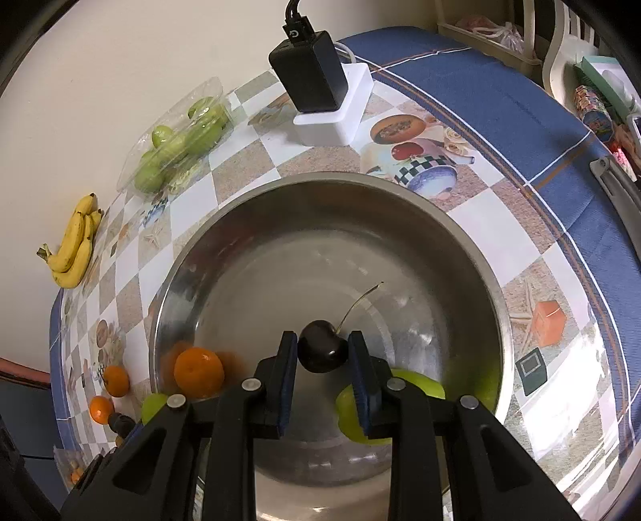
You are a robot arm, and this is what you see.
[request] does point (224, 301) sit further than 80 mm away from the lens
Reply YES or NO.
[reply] YES
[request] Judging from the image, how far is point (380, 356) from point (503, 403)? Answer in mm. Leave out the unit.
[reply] 77
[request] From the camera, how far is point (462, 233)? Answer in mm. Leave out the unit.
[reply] 108
